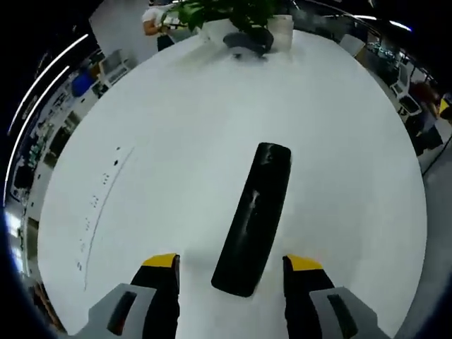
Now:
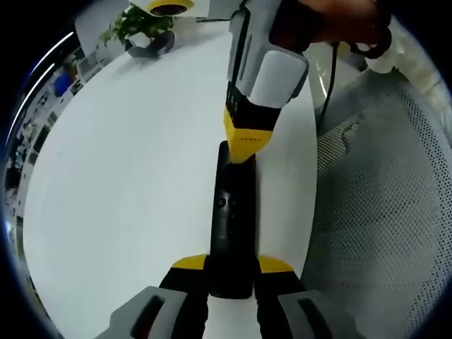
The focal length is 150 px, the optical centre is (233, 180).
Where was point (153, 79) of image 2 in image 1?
[299, 89]
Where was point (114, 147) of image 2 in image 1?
[327, 184]
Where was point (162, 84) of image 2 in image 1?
[322, 103]
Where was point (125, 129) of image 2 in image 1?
[329, 159]
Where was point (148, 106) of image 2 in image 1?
[336, 133]
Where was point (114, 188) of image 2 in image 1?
[354, 239]
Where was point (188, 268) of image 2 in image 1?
on the gripper
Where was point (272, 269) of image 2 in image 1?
on the gripper
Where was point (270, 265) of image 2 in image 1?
on the gripper
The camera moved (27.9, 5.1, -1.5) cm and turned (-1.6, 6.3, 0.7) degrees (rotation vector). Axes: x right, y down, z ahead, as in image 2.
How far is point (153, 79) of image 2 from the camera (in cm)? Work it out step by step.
Match in image 1: (299, 89)
Lens distortion: too large to triangulate
Estimated depth ≈ 24.6 cm
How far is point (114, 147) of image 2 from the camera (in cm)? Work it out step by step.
Match in image 1: (327, 184)
Lens distortion: too large to triangulate
Estimated depth ≈ 17.5 cm
